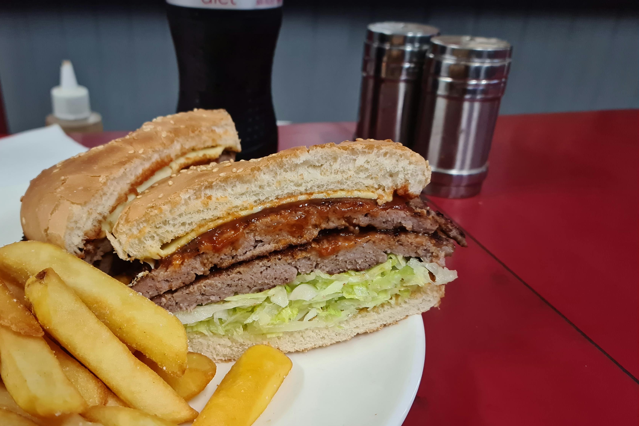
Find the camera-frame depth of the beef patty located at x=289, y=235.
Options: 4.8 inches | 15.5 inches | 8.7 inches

8.7 inches

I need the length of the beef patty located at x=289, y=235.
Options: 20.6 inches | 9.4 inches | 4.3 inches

4.3 inches

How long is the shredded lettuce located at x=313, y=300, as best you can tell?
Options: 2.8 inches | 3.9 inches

3.9 inches

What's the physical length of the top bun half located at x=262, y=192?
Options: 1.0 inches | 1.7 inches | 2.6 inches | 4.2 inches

4.2 inches

